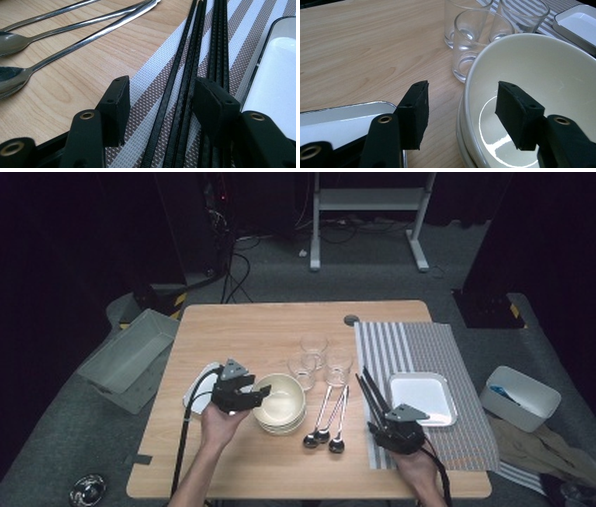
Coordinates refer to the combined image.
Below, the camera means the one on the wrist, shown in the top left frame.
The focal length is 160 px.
| farther of point (203, 35) and the chopsticks seen at (184, 87) | point (203, 35) |
| depth reading for point (90, 82) | 118 millimeters |
| further back: point (272, 73) or point (210, 17) | point (210, 17) |
| the chopsticks seen at (184, 87)–point (288, 82) distance | 86 millimeters |
| line length point (203, 35) to point (35, 91) | 148 millimeters |
| range to point (288, 82) | 125 millimeters |
| point (35, 91) depth estimate | 113 millimeters |
| point (244, 38) range from camera | 148 millimeters |
